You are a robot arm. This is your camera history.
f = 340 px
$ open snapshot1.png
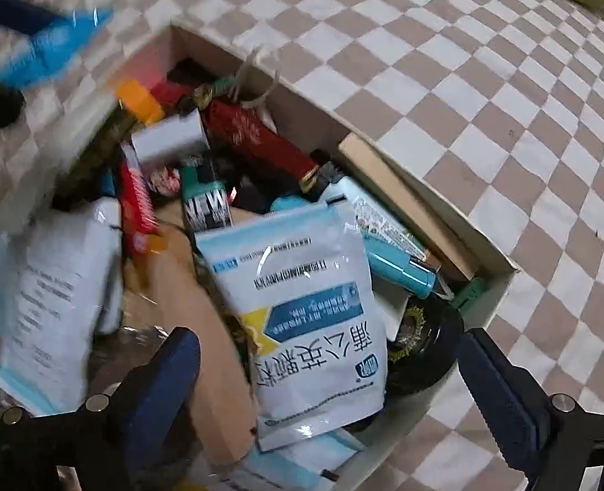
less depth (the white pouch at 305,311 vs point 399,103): the white pouch at 305,311
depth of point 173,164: 7.4 inches
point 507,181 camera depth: 8.4 inches
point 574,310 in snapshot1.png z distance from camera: 7.3 inches
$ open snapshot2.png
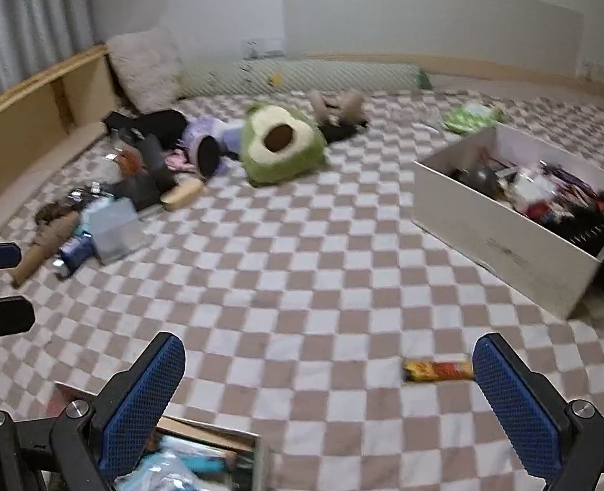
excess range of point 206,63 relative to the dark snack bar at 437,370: 33.5 inches
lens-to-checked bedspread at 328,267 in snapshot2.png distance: 19.5 inches
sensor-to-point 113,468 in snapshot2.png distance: 2.4 inches
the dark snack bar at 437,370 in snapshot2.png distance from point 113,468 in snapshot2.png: 13.6 inches
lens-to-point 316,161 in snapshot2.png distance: 26.6 inches
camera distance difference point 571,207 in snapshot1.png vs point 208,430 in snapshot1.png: 3.8 inches
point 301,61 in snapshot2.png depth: 43.9 inches
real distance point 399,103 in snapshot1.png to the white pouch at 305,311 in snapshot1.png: 7.1 inches
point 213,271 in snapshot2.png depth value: 20.3 inches
